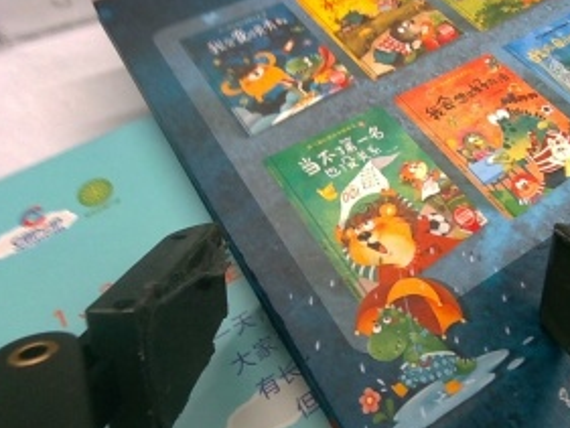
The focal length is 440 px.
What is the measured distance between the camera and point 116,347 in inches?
2.62

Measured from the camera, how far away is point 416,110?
0.132 metres

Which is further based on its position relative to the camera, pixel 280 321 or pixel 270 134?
pixel 270 134

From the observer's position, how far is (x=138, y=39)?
0.161 meters

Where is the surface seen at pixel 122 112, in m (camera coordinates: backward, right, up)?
(-0.199, -0.068, 0.043)

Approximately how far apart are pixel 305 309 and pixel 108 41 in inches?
7.41

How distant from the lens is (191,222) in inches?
5.08

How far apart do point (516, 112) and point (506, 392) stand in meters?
0.086

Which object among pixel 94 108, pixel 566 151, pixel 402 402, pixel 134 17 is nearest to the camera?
pixel 402 402

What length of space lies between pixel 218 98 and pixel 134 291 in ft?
0.283

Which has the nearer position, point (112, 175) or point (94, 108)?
point (112, 175)

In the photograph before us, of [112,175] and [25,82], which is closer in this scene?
[112,175]

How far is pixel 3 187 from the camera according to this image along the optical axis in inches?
5.62

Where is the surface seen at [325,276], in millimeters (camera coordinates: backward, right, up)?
(-107, 10, -15)

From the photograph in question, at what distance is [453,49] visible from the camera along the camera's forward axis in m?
0.144

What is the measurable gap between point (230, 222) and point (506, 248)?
0.231ft

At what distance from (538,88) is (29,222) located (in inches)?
6.23

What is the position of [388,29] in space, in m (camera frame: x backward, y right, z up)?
(-0.152, 0.036, 0.065)

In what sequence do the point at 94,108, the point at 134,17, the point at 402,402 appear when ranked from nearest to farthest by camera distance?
the point at 402,402 < the point at 134,17 < the point at 94,108

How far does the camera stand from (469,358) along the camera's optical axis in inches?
3.69

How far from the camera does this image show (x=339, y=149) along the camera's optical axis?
0.127 meters

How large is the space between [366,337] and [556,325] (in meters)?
0.040

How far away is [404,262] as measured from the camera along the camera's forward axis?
10.7 cm
